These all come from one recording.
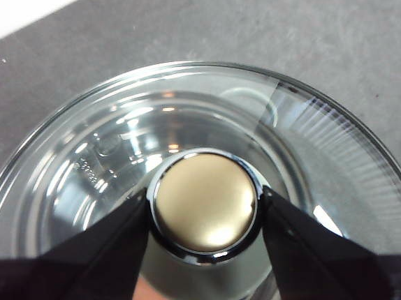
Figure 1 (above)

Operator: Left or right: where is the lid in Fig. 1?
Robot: left
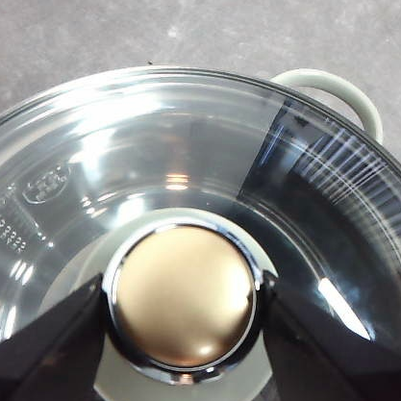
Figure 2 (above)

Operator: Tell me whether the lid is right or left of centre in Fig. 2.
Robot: right
